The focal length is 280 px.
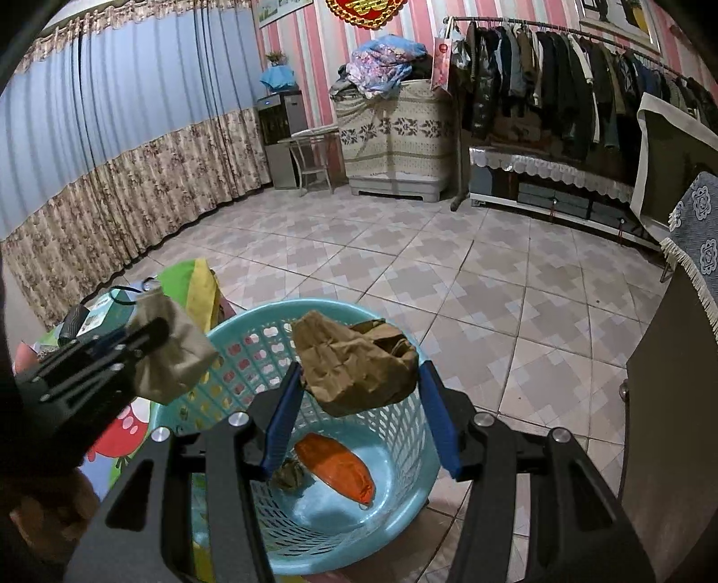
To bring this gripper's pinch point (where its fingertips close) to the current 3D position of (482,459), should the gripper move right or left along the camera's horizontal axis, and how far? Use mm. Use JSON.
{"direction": "right", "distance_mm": 32}

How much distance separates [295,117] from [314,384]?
282.1 centimetres

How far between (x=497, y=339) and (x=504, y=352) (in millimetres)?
57

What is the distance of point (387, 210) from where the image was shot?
177.2cm

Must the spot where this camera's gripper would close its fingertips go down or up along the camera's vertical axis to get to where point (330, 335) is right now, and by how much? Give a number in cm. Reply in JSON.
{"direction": "up", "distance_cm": 2.0}

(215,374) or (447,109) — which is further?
(447,109)

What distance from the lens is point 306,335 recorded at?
4.32 inches

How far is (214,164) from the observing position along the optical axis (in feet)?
7.276

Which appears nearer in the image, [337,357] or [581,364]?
[337,357]

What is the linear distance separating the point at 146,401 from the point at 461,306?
962mm

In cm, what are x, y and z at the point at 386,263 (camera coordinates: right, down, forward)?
(12.1, -14.0, 124.7)

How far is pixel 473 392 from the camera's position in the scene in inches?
26.91

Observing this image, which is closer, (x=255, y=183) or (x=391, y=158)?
(x=391, y=158)

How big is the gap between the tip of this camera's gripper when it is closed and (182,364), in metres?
0.125

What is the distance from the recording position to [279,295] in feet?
3.783

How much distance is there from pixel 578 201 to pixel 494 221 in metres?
0.615

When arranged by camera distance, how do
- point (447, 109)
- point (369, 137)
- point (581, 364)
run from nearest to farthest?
point (581, 364), point (447, 109), point (369, 137)

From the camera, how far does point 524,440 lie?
64mm

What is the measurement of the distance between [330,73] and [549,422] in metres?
2.839

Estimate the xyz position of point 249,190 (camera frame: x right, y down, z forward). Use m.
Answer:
(-1.173, -1.103, 2.635)

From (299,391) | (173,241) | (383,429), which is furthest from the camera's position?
(173,241)

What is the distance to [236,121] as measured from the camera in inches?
86.03

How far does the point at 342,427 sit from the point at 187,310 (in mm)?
293

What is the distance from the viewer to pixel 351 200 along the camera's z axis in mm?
2021

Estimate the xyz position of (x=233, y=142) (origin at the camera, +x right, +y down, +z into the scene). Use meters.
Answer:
(-1.271, -1.524, 2.257)

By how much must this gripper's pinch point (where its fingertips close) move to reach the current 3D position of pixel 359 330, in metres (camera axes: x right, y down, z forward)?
(-0.001, -0.020, 0.000)

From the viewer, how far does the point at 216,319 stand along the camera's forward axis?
423 mm
